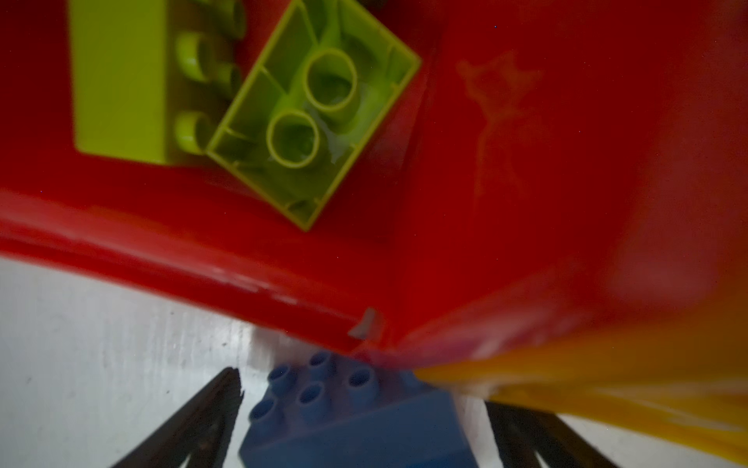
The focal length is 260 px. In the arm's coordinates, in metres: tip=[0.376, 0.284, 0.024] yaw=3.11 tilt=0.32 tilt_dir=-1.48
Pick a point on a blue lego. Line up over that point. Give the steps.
Blue lego: at (341, 413)
Spot straight below the gripper: (356, 382)
Offset right in the picture ≈ -0.004 m
Offset up in the picture ≈ 0.005 m, ignoring height (the point only appears below the landing spot because of the viewpoint)
Picture right, in the arm's axes = (cos(yaw), sin(yaw)) = (cos(3.11), sin(3.11)) = (-1.000, 0.032)
Picture up, in the arm's axes = (-sin(yaw), cos(yaw)) = (-0.032, -1.000)
Move = offset right × picture right + offset up × picture up = -0.004 × (-1.000, 0.032) + 0.005 × (-0.032, -1.000) = (0.004, -0.005) m
Goal = tip + move = (0.376, 0.284) + (0.004, -0.005) = (0.380, 0.279) m
Distance to move = √(0.004² + (-0.005)²) = 0.006 m
Lined up already (within 0.02 m)? 0.006 < 0.02, so yes
